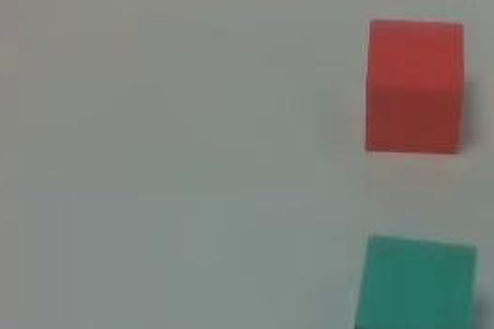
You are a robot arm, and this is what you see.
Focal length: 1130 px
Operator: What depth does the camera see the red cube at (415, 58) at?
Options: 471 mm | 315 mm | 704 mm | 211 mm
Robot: 471 mm
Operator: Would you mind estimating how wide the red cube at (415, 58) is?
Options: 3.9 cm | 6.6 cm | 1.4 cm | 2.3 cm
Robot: 3.9 cm
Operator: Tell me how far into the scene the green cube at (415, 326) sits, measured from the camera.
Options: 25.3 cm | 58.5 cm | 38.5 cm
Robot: 38.5 cm
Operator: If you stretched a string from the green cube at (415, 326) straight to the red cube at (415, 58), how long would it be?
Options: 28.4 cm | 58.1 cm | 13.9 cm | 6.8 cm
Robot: 13.9 cm
